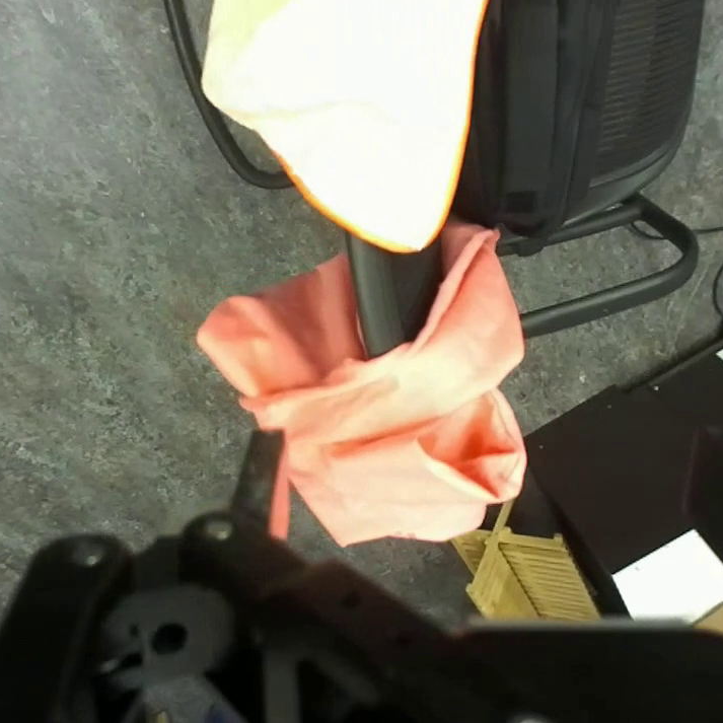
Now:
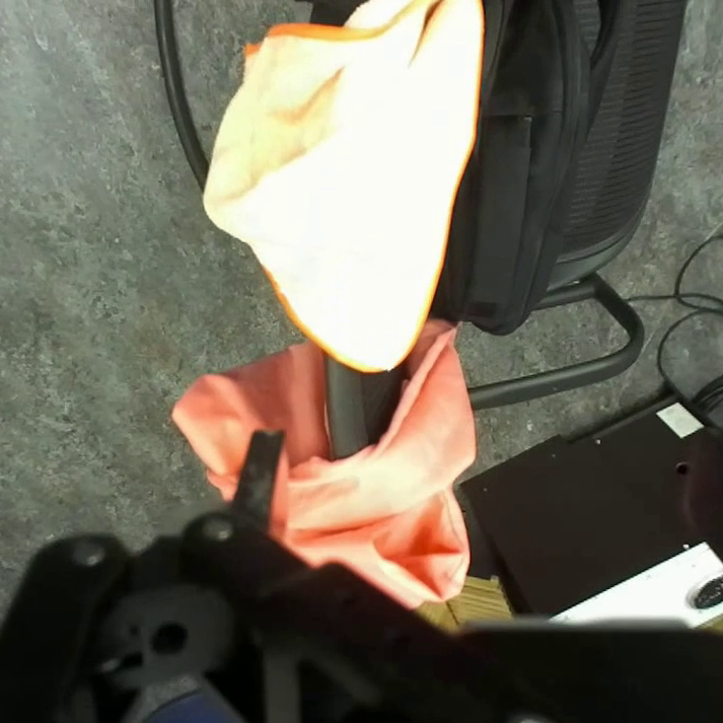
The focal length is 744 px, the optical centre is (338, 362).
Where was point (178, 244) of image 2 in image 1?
[205, 214]
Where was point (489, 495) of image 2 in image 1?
[545, 452]
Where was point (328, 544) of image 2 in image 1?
[370, 451]
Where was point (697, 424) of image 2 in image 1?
out of view
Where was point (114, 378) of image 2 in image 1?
[153, 357]
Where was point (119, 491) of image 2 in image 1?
[168, 472]
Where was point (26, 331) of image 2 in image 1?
[62, 315]
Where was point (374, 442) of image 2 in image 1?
[411, 339]
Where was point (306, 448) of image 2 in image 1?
[339, 356]
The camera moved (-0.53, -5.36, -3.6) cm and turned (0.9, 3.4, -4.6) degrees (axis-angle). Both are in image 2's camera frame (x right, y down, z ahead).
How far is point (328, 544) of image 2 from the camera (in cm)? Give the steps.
In image 1: (370, 451)
Lens distortion: small
With the camera's turn undone = (370, 451) rotated by (-0.9, -3.4, 4.6) degrees = (318, 463)
Disparity in y = 463 - 544 = -81 px
Pixels from centre = 463 - 362 = 101 px
Depth = (focal length * move down - pixels from centre * move ahead) / disparity = (744 * (-5.36) - 101 * (-3.6)) / (-81) = (-3987.84 - (-363.6)) / (-81) = -3624.24 / (-81) = 44.7 cm
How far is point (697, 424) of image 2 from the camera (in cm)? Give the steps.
In image 1: out of view, so can't triangulate
Depth ~ 181.8 cm
